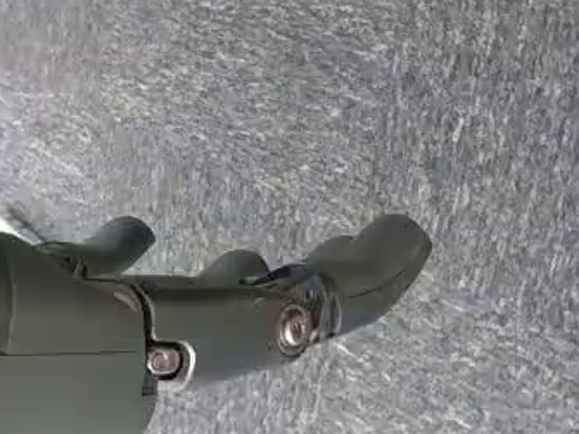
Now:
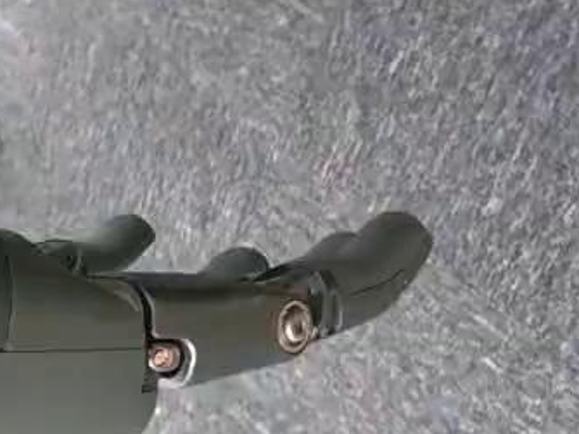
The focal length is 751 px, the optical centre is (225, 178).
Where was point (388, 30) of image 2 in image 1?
[443, 100]
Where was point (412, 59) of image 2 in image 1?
[473, 124]
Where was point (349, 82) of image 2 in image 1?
[414, 158]
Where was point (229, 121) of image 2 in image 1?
[298, 220]
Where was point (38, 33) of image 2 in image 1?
[98, 168]
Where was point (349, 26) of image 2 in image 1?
[403, 103]
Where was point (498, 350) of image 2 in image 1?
out of view
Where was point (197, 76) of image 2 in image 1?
[259, 181]
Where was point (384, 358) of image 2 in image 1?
out of view
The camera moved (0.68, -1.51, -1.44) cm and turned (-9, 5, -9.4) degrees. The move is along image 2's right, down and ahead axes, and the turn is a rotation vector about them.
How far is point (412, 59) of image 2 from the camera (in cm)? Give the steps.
Same point in image 1: (473, 124)
Lens distortion: small
Without the rotation = (473, 124) rotated by (9, -5, 9.4) degrees = (421, 43)
Shift in y = 43 - 59 = -16 px
Pixels from centre = 43 - 178 = -135 px
Depth = (focal length * move down - pixels from centre * move ahead) / shift = (751 * (-1.51) - (-135) * (-1.44)) / (-16) = (-1134.01 - 194.4) / (-16) = -1328.41 / (-16) = 83.0 cm
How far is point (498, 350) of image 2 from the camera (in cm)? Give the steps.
Same point in image 1: out of view, so can't triangulate
Depth by eye ≈ 79.8 cm
